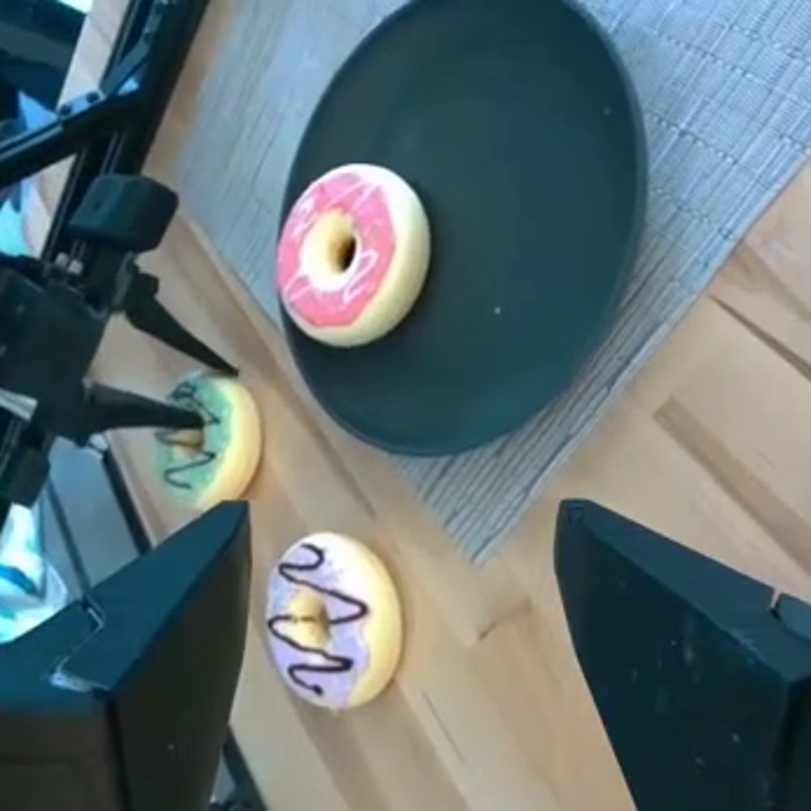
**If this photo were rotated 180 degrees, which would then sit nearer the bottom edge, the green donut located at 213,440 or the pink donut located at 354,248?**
The pink donut.

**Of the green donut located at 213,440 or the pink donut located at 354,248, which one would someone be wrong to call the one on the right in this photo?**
The green donut.

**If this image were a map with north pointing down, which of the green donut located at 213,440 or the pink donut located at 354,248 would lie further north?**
The green donut.

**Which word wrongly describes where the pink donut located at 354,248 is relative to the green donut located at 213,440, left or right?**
Left.

